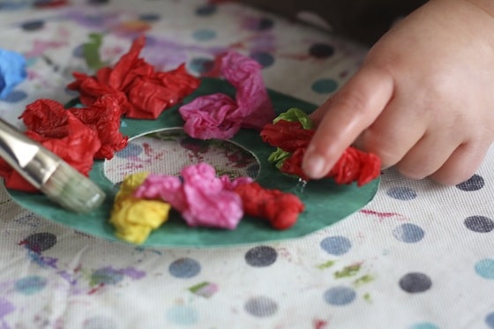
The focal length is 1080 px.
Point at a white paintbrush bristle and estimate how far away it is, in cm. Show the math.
Position in the image: (72, 190)
Endpoints: (48, 178), (101, 203)
Size in the image = √((101 − 48)² + (203 − 178)²) = 59 px
Physical size ≈ 2.1 cm
Distance from the camera = focal length × physical size / size in the image = 1080 × 2.1 / 59 = 38.4 cm
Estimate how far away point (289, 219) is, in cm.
38.3
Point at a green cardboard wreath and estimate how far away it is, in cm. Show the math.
Position in the image: (249, 229)
Endpoints: (13, 198), (378, 182)
Size in the image = √((378 − 13)² + (198 − 182)²) = 365 px
Physical size ≈ 13.4 cm
Distance from the camera = focal length × physical size / size in the image = 1080 × 13.4 / 365 = 39.6 cm
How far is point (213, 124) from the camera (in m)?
0.448
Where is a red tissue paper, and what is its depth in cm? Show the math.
Position in the image: (136, 85)
Endpoints: (71, 83), (196, 86)
Size in the image = √((196 − 71)² + (86 − 83)²) = 125 px
Physical size ≈ 5.4 cm
Distance from the camera = focal length × physical size / size in the image = 1080 × 5.4 / 125 = 46.7 cm
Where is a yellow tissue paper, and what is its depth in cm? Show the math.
Position in the image: (136, 212)
Endpoints: (132, 174), (139, 243)
Size in the image = √((139 − 132)² + (243 − 174)²) = 69 px
Physical size ≈ 2.4 cm
Distance from the camera = focal length × physical size / size in the image = 1080 × 2.4 / 69 = 37.6 cm
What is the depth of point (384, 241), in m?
0.402
